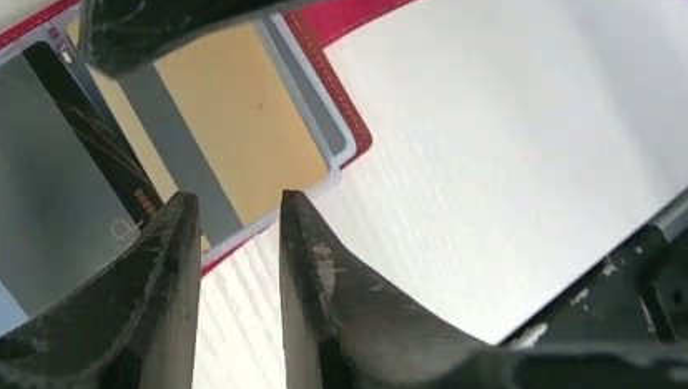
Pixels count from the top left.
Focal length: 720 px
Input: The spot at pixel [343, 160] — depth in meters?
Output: About 0.254 m
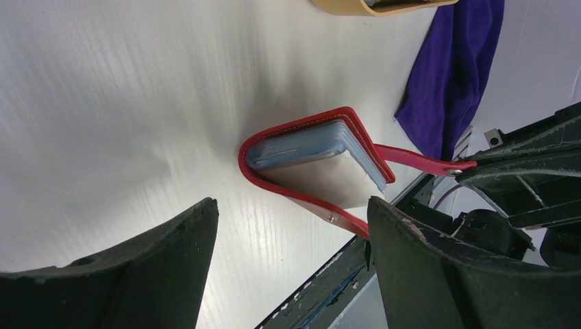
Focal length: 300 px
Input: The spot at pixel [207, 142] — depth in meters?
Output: About 0.168 m
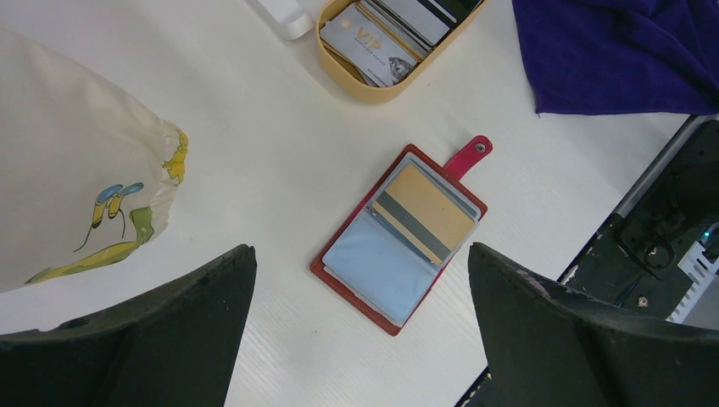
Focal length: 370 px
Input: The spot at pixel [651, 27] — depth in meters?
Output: About 0.391 m
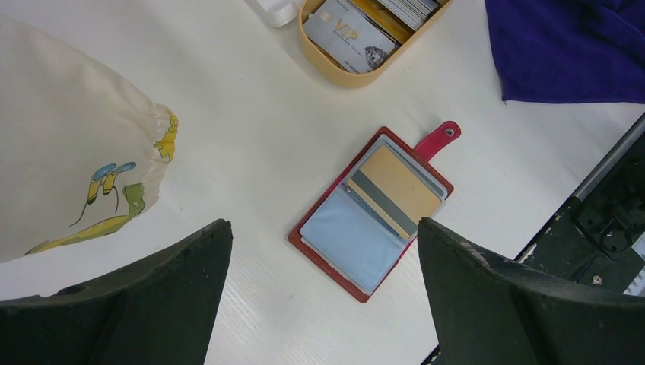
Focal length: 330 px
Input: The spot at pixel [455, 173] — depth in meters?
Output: About 0.361 m
